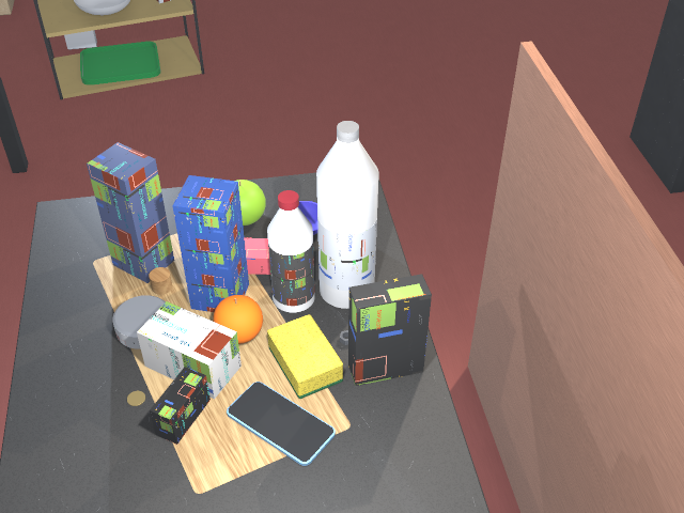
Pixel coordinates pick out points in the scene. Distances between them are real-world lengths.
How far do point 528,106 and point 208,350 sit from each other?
2.331 ft

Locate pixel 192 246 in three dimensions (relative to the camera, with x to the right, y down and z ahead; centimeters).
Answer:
(-21.6, -1.5, 120.8)

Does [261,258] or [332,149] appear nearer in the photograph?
[332,149]

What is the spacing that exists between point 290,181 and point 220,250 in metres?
0.370

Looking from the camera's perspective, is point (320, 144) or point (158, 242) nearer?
point (158, 242)

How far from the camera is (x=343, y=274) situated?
1.255m

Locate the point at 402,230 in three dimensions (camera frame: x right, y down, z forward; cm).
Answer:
(17.6, -7.6, 243.3)

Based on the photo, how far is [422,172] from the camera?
2.631 m

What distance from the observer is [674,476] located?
3.586ft

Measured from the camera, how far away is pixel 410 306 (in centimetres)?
110.8

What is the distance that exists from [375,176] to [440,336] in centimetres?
104.2

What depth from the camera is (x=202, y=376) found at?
113.7 centimetres

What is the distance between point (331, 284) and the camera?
1.280m

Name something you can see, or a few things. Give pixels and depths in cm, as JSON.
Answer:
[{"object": "phone", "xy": [281, 423], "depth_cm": 114.0}, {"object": "bottle", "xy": [291, 255], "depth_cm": 121.7}, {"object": "cylinder", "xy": [160, 280], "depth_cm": 131.0}, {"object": "sponge", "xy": [305, 356], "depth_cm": 118.4}]

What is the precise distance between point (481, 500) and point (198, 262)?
51.9 cm

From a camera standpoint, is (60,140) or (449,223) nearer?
(449,223)

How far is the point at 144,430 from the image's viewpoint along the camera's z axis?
114.2 cm

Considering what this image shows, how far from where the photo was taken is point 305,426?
1136 millimetres
